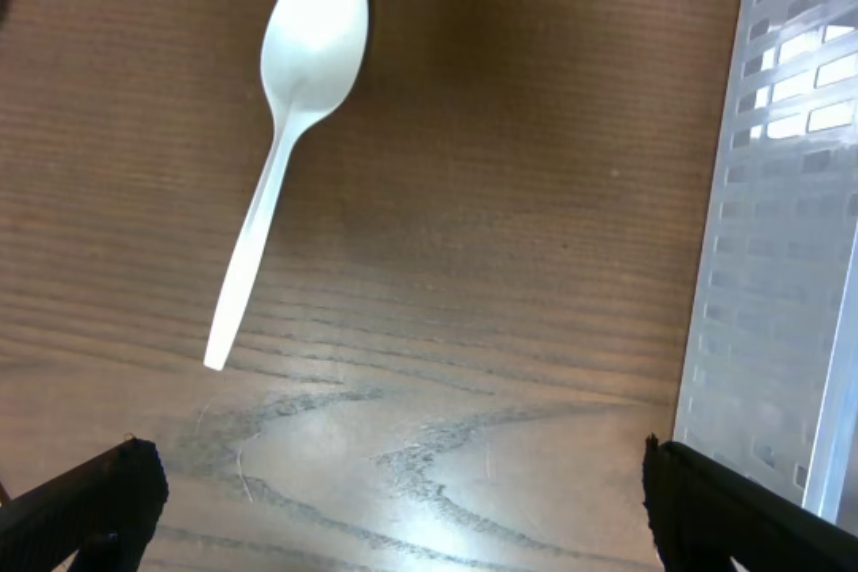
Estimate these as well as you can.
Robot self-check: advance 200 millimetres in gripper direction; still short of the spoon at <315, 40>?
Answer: Nope
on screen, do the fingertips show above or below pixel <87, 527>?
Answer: Above
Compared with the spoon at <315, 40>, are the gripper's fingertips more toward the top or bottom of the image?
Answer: Bottom
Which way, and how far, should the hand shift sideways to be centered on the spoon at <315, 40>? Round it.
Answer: Left 3 centimetres
